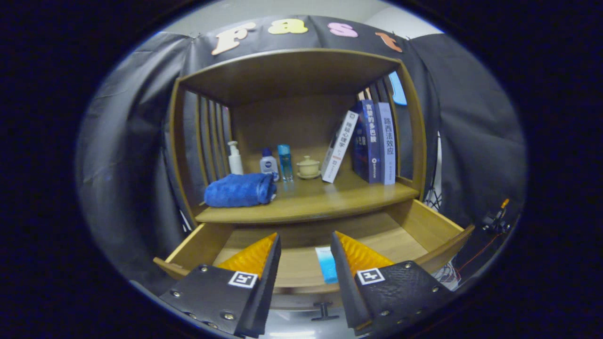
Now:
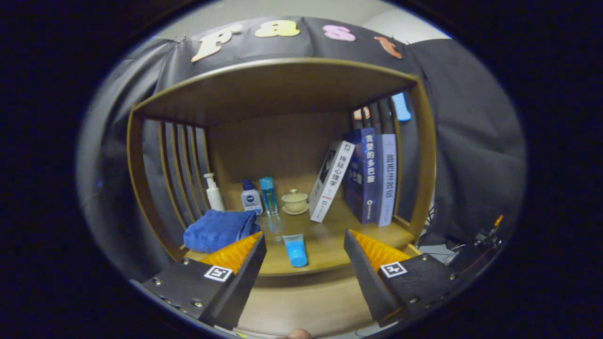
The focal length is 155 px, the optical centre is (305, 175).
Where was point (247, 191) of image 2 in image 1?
[265, 157]
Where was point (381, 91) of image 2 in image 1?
[377, 73]
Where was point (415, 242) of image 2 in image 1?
[420, 197]
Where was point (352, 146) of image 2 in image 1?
[356, 115]
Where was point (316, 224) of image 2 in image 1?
[328, 184]
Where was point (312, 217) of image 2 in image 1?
[323, 178]
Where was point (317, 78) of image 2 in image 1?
[325, 62]
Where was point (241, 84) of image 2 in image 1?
[269, 65]
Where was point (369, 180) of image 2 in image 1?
[372, 140]
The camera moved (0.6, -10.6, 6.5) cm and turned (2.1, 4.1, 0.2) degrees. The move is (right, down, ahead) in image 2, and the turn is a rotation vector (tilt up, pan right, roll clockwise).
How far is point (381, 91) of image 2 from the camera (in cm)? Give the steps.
In image 1: (377, 73)
Lens distortion: too large to triangulate
Depth by eye ≈ 26.8 cm
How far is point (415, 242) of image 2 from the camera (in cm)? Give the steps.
In image 1: (420, 197)
Lens distortion: too large to triangulate
Depth by eye ≈ 24.3 cm
